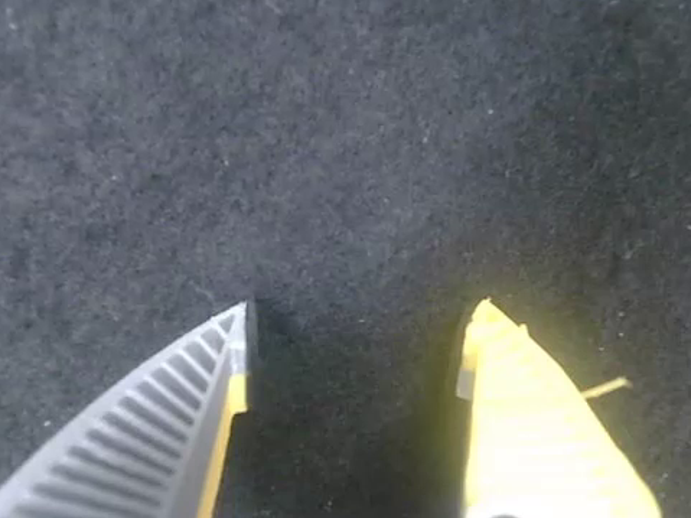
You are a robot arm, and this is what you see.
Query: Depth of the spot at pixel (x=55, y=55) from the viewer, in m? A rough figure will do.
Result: 0.11
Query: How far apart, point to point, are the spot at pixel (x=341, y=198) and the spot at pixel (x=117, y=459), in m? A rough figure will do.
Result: 0.06
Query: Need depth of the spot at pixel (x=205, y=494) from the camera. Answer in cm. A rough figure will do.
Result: 9
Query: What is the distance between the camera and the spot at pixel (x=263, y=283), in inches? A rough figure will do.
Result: 5
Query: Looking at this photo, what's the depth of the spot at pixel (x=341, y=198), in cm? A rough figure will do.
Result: 12
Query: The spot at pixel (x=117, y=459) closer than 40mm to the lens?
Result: No.
